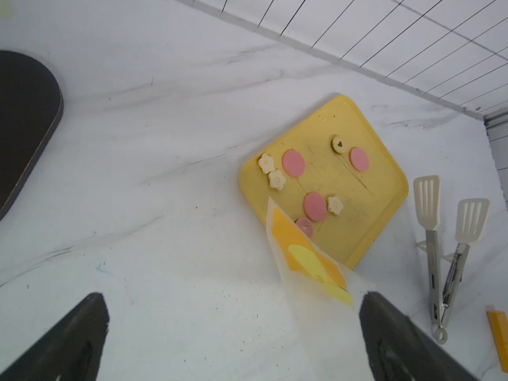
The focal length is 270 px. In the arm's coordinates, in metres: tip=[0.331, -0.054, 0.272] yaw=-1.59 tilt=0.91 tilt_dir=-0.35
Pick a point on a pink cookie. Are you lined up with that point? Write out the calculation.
Pink cookie: pixel (316, 210)
Spot straight below the gripper: (144, 275)
Error right in the image: about 0.254 m
Error up in the image: about 0.087 m
Image right, in the arm's axes = (cos(yaw), sin(yaw)) = (cos(-1.59), sin(-1.59)) = (-0.019, -1.000)
Image up, in the arm's axes = (-sin(yaw), cos(yaw)) = (1.000, -0.019)
Move = error right * image right + error up * image up = 0.254 * (-0.019, -1.000) + 0.087 * (1.000, -0.019) = (0.082, -0.256) m
Target = tip + move = (0.331, -0.054) + (0.082, -0.256) = (0.413, -0.310) m
Length of the move = sqrt(0.082^2 + (-0.256)^2) = 0.269 m
Lined up (within 0.02 m)? 0.269 >= 0.02, so no
